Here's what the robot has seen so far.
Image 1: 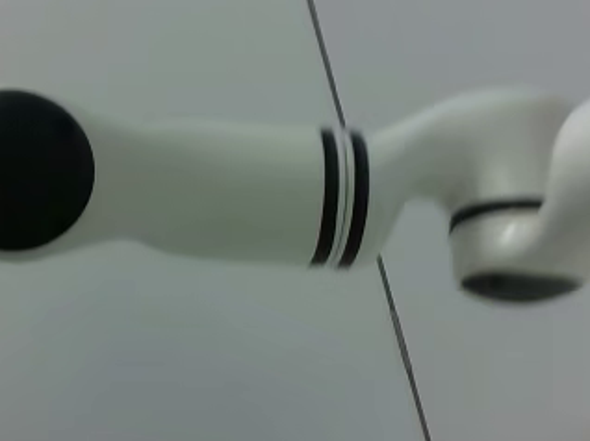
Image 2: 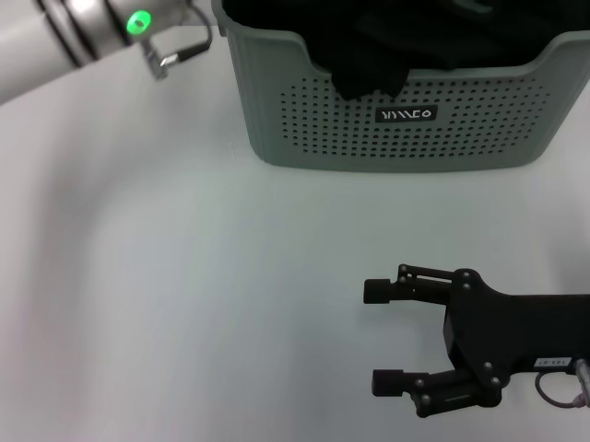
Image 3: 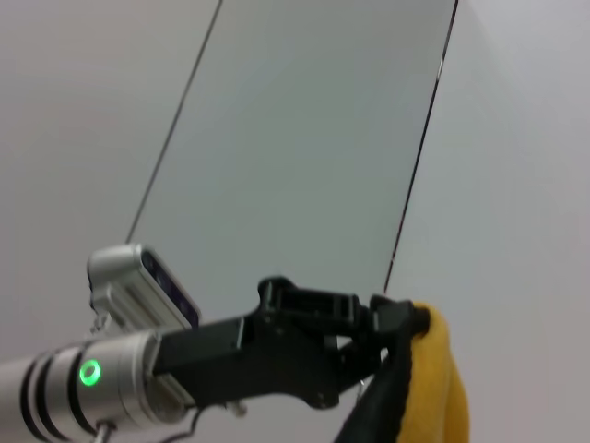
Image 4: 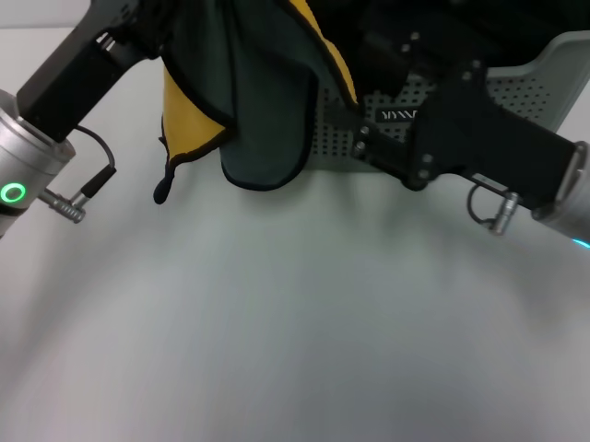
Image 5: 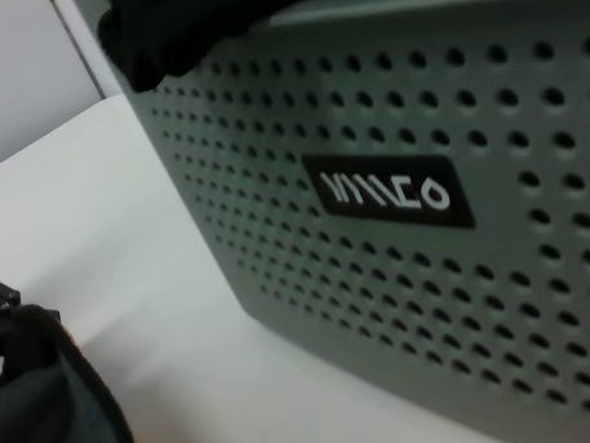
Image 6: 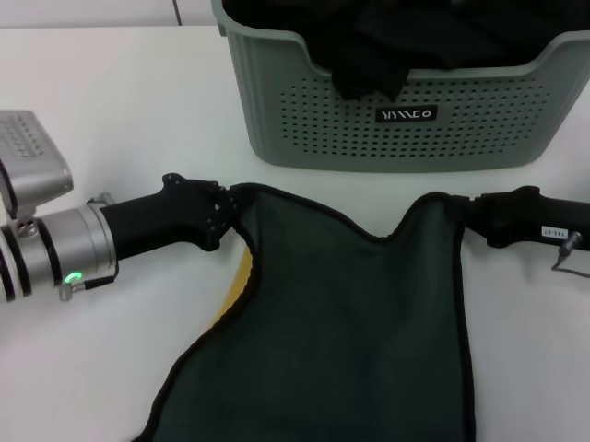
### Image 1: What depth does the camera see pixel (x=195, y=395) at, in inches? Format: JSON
{"estimate_in": 35.5}

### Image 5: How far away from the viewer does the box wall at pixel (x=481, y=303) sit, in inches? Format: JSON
{"estimate_in": 9.0}

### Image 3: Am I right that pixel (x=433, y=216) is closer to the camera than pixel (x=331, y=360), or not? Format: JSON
{"estimate": false}

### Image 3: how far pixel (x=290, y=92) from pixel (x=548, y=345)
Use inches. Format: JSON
{"estimate_in": 21.0}

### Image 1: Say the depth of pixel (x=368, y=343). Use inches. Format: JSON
{"estimate_in": 34.7}

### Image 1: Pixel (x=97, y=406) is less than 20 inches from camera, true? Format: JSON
{"estimate": false}

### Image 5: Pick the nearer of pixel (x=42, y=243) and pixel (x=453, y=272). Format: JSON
{"estimate": "pixel (x=453, y=272)"}

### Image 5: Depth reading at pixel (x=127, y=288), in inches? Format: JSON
{"estimate_in": 18.8}

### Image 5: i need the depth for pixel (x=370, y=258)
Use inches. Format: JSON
{"estimate_in": 10.0}

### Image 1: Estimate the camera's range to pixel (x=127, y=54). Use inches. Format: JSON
{"estimate_in": 35.1}

